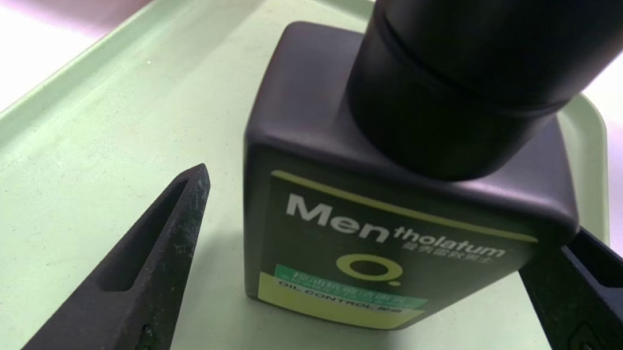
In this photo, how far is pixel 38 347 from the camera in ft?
0.20

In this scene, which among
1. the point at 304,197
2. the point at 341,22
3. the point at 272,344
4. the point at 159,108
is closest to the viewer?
the point at 304,197

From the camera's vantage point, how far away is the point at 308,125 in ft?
0.21

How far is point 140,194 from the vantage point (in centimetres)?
16.0

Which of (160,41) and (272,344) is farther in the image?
(160,41)

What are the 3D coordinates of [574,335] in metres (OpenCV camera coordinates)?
(0.057, 0.035, 0.077)

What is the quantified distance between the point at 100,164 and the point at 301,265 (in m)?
0.12

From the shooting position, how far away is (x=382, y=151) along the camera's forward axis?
0.06 meters

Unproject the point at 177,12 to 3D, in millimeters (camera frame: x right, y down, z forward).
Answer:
(-81, -98, 229)

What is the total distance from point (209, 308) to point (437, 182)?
109 mm

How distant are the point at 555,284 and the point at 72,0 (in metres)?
0.28

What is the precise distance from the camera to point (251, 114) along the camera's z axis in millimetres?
66

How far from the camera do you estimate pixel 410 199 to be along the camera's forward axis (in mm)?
63

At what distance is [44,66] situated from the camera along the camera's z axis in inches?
7.67

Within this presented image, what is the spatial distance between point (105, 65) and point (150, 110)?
0.04 meters

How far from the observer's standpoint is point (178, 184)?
0.10m

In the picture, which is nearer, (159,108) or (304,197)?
(304,197)

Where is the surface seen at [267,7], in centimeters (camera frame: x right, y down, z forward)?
(-2.8, -10.9, 24.7)

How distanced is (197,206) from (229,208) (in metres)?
0.06

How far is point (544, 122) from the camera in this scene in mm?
52

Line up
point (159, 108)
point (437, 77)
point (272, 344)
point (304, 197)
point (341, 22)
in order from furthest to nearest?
point (341, 22) → point (159, 108) → point (272, 344) → point (304, 197) → point (437, 77)

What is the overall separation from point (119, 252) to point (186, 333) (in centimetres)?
6.6

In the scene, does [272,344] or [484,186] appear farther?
[272,344]
